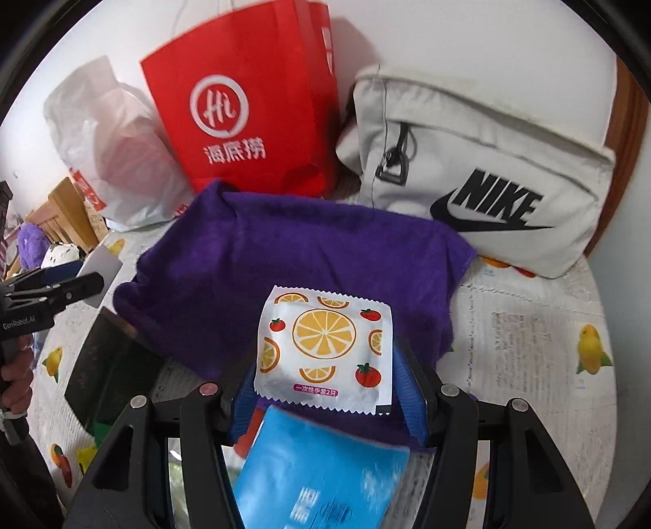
How far is the blue packet at x=321, y=476 located from pixel x=398, y=151, in inches? A rough figure will do. Return JSON. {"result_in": 10}
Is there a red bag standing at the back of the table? Yes, a red bag with white lettering stands at the back.
What is the depth value of pixel x=237, y=188, in inches? A rough figure will do. Return JSON. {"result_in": 13}
What's the z-distance of pixel x=359, y=210 from the camera, in inches? A rough figure will do. Return JSON. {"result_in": 10}
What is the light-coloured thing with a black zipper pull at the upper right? It is a Nike bag.
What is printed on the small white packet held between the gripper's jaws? It has orange slices and small red tomatoes printed on it.
